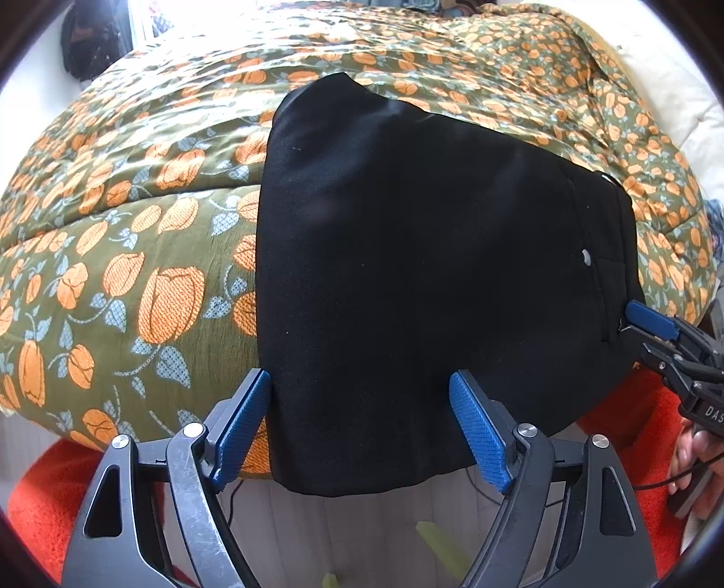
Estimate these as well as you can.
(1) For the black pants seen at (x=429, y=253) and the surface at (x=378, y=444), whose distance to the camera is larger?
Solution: black pants seen at (x=429, y=253)
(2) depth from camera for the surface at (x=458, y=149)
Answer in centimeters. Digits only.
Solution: 16.2
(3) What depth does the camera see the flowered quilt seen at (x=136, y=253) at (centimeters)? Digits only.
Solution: 13.9
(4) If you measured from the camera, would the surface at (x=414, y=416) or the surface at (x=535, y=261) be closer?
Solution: surface at (x=414, y=416)
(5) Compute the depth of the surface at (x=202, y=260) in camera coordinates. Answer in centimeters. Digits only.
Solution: 14.3
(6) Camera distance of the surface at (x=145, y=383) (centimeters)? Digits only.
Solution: 11.1
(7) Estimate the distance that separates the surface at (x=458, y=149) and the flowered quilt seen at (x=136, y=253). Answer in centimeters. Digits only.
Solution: 22.9
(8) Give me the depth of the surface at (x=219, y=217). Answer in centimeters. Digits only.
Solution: 15.9
